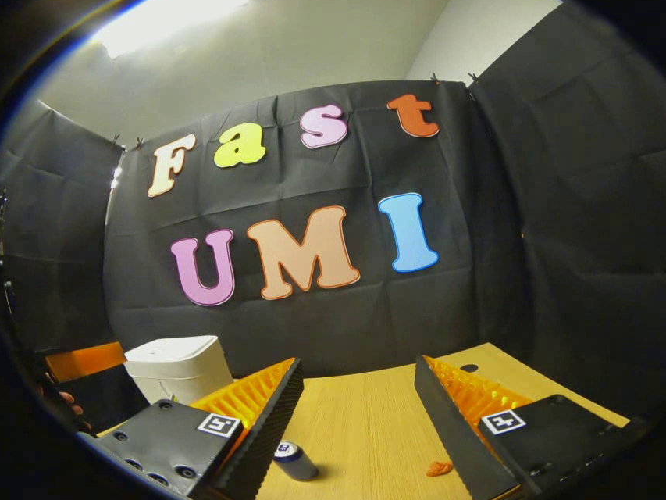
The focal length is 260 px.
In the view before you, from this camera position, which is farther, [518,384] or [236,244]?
[236,244]

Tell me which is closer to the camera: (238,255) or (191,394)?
(191,394)

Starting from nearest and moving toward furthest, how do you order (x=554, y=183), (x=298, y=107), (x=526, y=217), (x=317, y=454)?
(x=317, y=454) < (x=554, y=183) < (x=526, y=217) < (x=298, y=107)

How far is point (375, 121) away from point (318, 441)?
115.2 cm

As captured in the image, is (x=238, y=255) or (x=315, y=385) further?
(x=238, y=255)

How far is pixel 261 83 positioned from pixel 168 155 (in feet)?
2.678

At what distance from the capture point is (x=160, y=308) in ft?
2.790

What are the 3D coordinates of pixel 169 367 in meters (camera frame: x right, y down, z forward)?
(-0.311, 0.237, 0.355)

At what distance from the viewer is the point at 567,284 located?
585 mm

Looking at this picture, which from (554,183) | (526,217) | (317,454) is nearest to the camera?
(317,454)

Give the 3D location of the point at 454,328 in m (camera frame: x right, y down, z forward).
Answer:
(0.420, 0.302, 0.778)

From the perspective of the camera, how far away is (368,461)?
1.009 feet

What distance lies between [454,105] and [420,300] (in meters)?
0.923

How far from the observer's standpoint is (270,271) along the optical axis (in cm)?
86.3

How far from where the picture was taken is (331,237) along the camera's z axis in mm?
850

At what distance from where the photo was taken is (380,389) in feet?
1.974

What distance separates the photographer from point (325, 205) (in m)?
0.862

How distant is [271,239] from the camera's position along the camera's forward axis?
2.862 feet

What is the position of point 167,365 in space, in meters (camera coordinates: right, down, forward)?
(-0.315, 0.232, 0.355)

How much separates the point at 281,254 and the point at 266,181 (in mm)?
315

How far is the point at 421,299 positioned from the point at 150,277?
1054mm

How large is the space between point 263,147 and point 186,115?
848 mm

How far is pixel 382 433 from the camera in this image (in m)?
0.394
